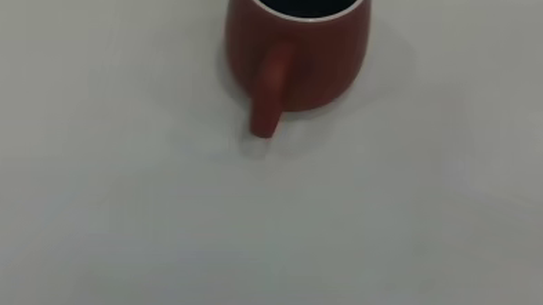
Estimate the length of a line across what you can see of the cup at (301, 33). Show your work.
True span ≈ 9.5 cm
Opposite edges: (224, 33), (369, 33)
Span in pixels = 369 − 224 = 145 px
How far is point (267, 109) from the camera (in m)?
0.517
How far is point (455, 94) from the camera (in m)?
0.581
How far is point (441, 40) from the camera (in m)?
0.601
